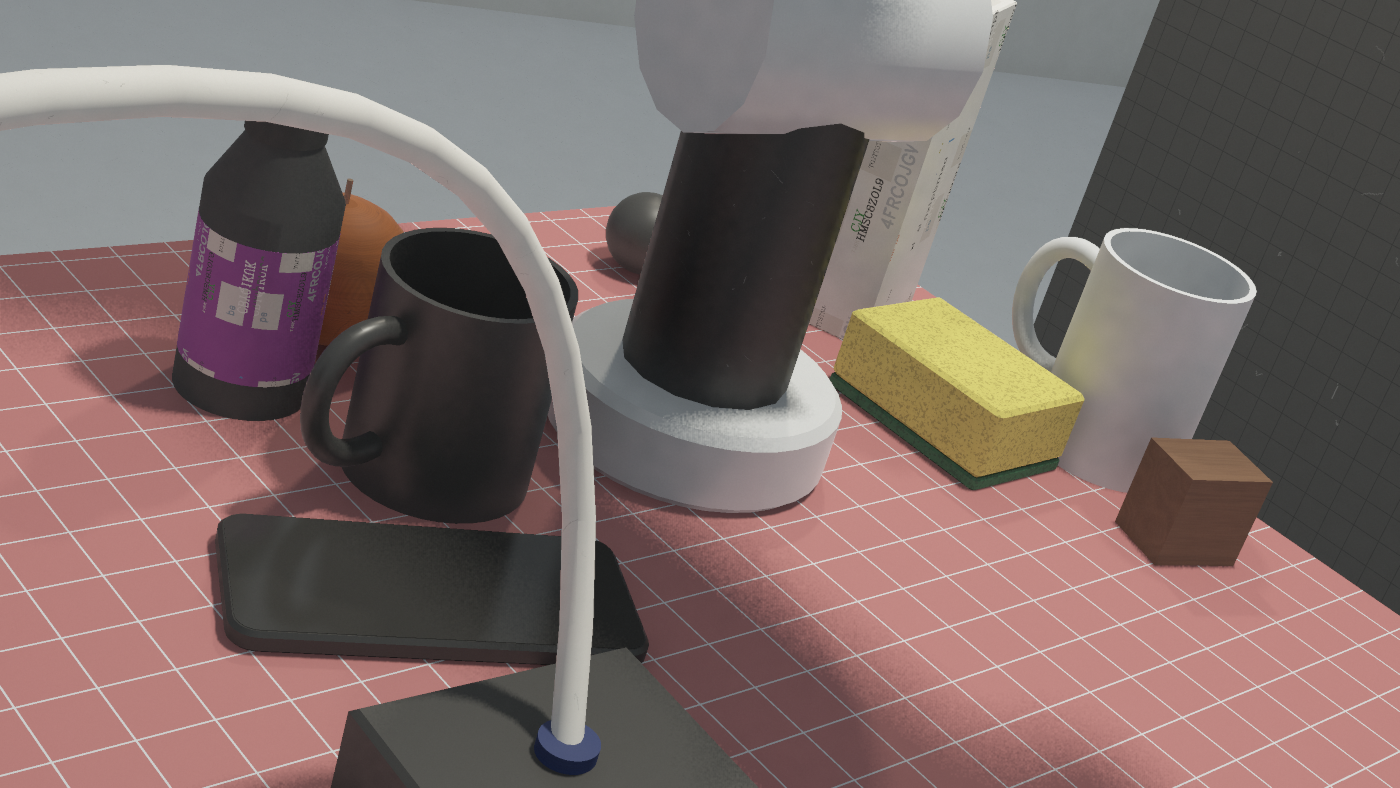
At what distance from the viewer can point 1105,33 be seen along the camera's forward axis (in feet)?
15.738

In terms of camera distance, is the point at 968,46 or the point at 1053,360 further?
the point at 1053,360

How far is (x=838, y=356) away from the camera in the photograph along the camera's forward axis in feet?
2.909

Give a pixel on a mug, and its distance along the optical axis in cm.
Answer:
(1136,343), 84.7 cm

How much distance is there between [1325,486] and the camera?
120.6 cm

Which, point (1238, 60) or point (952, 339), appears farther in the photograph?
point (1238, 60)

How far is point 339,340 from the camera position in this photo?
66.2 cm

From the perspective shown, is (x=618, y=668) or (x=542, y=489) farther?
(x=542, y=489)

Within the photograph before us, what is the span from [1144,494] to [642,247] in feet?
0.850

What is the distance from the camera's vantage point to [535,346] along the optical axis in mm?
686

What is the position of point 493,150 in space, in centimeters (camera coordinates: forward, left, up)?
(343.8, 36.4, 42.9)

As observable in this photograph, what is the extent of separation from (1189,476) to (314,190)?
0.373 m

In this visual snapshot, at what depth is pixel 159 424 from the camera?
28.19 inches

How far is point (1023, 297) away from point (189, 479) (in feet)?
1.345

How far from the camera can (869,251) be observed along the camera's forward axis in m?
0.919

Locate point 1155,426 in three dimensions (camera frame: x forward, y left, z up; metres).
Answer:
(0.863, -0.201, -0.014)

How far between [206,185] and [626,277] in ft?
0.896

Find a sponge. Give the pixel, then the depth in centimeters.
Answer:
[956,391], 83.8 centimeters

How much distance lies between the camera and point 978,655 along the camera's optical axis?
728 mm
